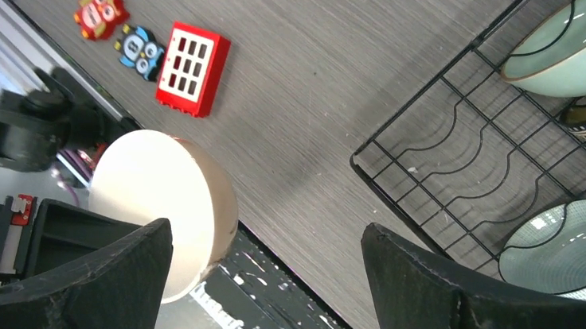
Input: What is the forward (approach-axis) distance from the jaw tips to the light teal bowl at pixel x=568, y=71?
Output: 13.5 centimetres.
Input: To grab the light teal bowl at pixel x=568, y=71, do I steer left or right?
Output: The answer is right.
